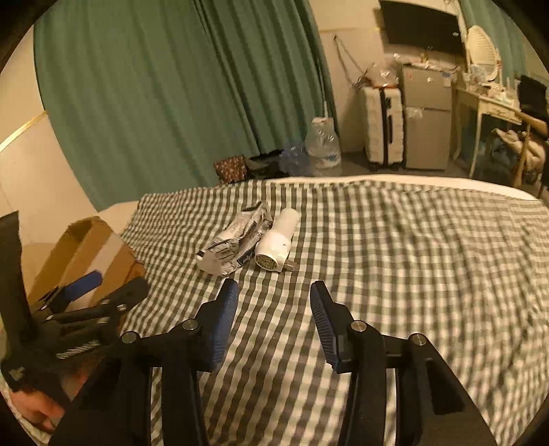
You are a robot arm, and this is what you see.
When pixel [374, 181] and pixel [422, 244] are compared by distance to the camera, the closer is pixel [422, 244].
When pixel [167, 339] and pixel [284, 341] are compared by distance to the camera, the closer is pixel [167, 339].
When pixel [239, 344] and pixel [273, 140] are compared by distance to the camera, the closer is pixel [239, 344].
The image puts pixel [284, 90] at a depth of 162 cm.
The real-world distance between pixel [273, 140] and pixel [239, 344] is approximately 208 cm.
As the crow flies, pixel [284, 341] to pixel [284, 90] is 198 cm.
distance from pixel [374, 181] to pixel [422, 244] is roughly 14 cm
